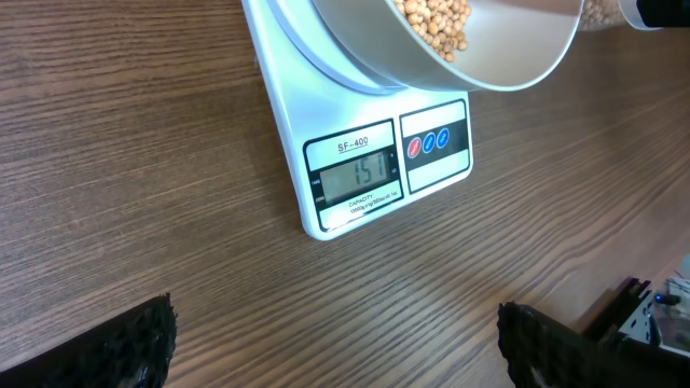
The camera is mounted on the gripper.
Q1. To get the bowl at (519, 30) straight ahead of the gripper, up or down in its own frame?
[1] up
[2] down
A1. 1

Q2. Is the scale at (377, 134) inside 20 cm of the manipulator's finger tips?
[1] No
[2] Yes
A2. 2

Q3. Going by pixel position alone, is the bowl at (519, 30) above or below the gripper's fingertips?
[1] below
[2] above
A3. 2

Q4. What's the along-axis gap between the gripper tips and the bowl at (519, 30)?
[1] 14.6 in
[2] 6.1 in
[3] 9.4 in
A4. 2

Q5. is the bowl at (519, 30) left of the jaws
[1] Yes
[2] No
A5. 2

